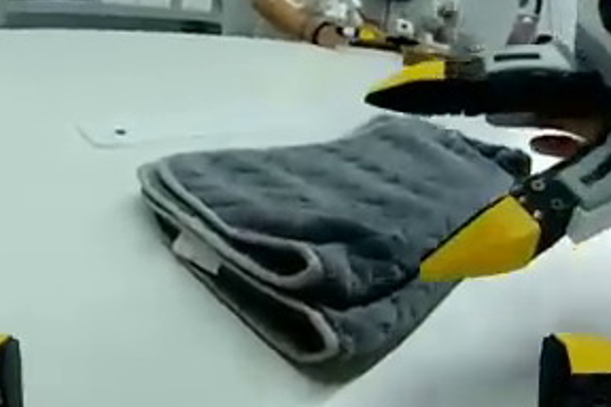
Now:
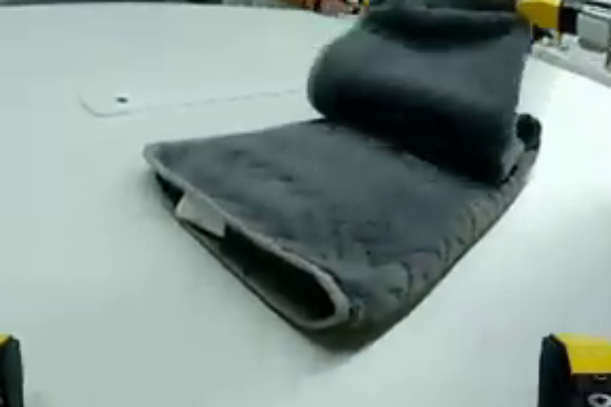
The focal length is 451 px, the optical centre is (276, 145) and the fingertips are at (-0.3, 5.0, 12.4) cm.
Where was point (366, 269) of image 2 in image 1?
[355, 307]
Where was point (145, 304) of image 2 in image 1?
[141, 333]
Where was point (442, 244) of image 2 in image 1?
[430, 281]
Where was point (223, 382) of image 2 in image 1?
out of view
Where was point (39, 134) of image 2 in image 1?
[38, 161]
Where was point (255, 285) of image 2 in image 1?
[249, 319]
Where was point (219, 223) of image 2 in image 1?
[214, 262]
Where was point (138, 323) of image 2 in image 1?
[135, 351]
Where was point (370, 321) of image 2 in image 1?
[359, 355]
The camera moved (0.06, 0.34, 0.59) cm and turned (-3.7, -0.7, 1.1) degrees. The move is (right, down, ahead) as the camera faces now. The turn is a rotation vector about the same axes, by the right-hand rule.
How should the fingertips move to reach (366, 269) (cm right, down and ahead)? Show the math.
Same point in image 1: (355, 307)
Lens distortion: small
With the camera's turn undone = (355, 307) rotated by (3.7, 0.7, -1.1) degrees = (362, 274)
Disparity in y = 274 - 269 = 5 px, too small to triangulate
Estimated depth: about 19.1 cm
Right of the camera: about 4.0 cm
Down from the camera: about 5.5 cm
From the fingertips = (right, down, depth) - fingertips = (4.0, 5.5, 19.1) - (-0.3, 5.0, 12.4) = (4.3, 0.5, 6.7) cm
Is that point where the fingertips would close? no
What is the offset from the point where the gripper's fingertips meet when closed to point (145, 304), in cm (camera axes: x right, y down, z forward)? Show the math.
Same point in image 1: (141, 333)
Lens distortion: too large to triangulate
Estimated depth: about 16.9 cm
Right of the camera: about -5.3 cm
Down from the camera: about 6.4 cm
From the fingertips = (right, down, depth) - fingertips = (-5.3, 6.4, 16.9) - (-0.3, 5.0, 12.4) = (-5.0, 1.4, 4.5) cm
Is that point where the fingertips would close? no
